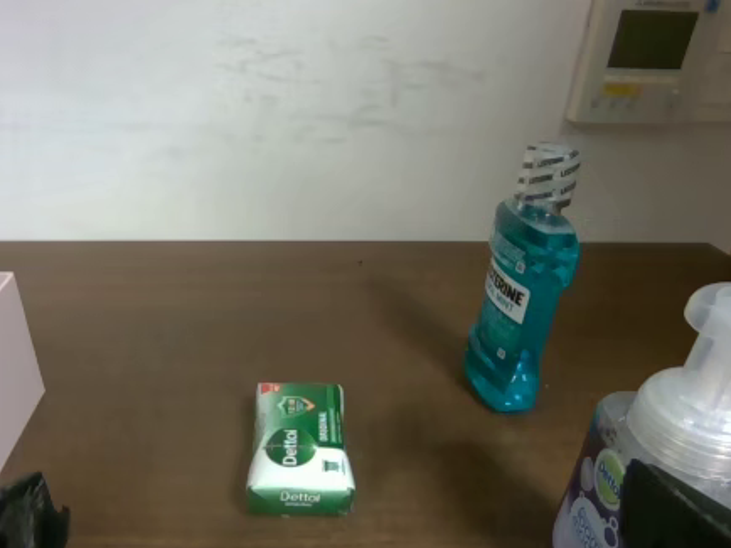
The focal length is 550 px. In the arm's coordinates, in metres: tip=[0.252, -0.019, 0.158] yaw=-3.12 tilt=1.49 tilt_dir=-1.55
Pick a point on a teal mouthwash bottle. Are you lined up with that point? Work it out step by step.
Teal mouthwash bottle: at (534, 241)
Where the gripper would land if it went straight down: below the image
Error right in the image ≈ 0.131 m
Error up in the image ≈ 0.240 m
Image right, in the arm's axes = (cos(yaw), sin(yaw)) = (cos(-3.12), sin(-3.12)) = (-1.000, -0.022)
Image up, in the arm's axes = (-sin(yaw), cos(yaw)) = (0.022, -1.000)
Move = error right · image right + error up · image up = 0.131 · (-1.000, -0.022) + 0.240 · (0.022, -1.000) = (-0.126, -0.243) m
Goal = tip + move = (0.252, -0.019) + (-0.126, -0.243) = (0.126, -0.262) m
Length of the move = √((-0.126)² + (-0.243)²) = 0.274 m
Lined up (within 0.02 m)? 0.274 ≥ 0.02, so no
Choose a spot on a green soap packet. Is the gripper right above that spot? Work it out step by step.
Green soap packet: at (298, 483)
Where the gripper would land if it went straight down: below the image
Error right in the image ≈ -0.005 m
Error up in the image ≈ 0.137 m
Image right, in the arm's axes = (cos(yaw), sin(yaw)) = (cos(-3.12), sin(-3.12)) = (-1.000, -0.022)
Image up, in the arm's axes = (-sin(yaw), cos(yaw)) = (0.022, -1.000)
Move = error right · image right + error up · image up = -0.005 · (-1.000, -0.022) + 0.137 · (0.022, -1.000) = (0.008, -0.137) m
Goal = tip + move = (0.252, -0.019) + (0.008, -0.137) = (0.260, -0.156) m
Length of the move = √(0.008² + (-0.137)²) = 0.137 m
Lined up (within 0.02 m)? 0.137 ≥ 0.02, so no
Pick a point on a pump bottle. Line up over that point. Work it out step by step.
Pump bottle: at (693, 427)
Where the gripper would land if it went straight down: below the image
Error right in the image ≈ 0.135 m
Error up in the image ≈ 0.082 m
Image right, in the arm's axes = (cos(yaw), sin(yaw)) = (cos(-3.12), sin(-3.12)) = (-1.000, -0.022)
Image up, in the arm's axes = (-sin(yaw), cos(yaw)) = (0.022, -1.000)
Move = error right · image right + error up · image up = 0.135 · (-1.000, -0.022) + 0.082 · (0.022, -1.000) = (-0.133, -0.085) m
Goal = tip + move = (0.252, -0.019) + (-0.133, -0.085) = (0.119, -0.104) m
Length of the move = √((-0.133)² + (-0.085)²) = 0.158 m
Lined up already (within 0.02 m)? 0.158 ≥ 0.02, so no
